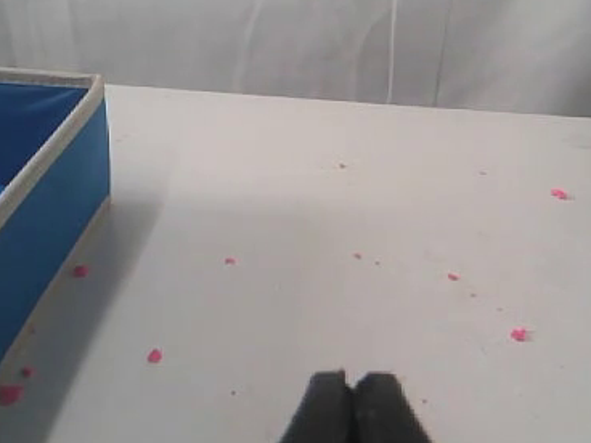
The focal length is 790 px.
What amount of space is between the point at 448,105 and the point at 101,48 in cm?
34.2

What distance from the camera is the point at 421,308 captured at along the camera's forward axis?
0.45 m

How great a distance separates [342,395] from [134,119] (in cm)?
57.9

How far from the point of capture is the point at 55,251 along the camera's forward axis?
431mm

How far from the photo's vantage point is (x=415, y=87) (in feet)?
2.48

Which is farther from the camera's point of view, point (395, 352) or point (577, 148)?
point (577, 148)

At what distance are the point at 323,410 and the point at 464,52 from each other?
0.68 metres

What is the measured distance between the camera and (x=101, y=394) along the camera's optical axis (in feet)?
1.24

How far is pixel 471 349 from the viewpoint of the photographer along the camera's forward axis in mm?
419

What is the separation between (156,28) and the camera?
2.503 feet

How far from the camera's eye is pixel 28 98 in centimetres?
49.1

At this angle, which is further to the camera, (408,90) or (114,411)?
(408,90)

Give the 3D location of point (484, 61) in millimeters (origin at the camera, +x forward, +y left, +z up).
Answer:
(736, -178, 151)

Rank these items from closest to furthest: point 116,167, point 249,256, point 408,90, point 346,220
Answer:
1. point 249,256
2. point 346,220
3. point 116,167
4. point 408,90

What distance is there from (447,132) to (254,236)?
0.817 feet

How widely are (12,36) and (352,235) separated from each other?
455 mm

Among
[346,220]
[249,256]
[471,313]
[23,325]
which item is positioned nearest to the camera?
[23,325]

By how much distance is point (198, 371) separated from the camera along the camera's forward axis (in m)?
0.39

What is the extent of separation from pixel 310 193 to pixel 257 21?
25.3 cm

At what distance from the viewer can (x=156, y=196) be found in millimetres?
544

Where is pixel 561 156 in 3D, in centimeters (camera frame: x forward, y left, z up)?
(65.0, -22.2, 5.4)

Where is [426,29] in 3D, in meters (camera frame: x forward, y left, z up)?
(0.727, -0.121, 0.178)

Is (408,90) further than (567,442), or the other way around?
(408,90)
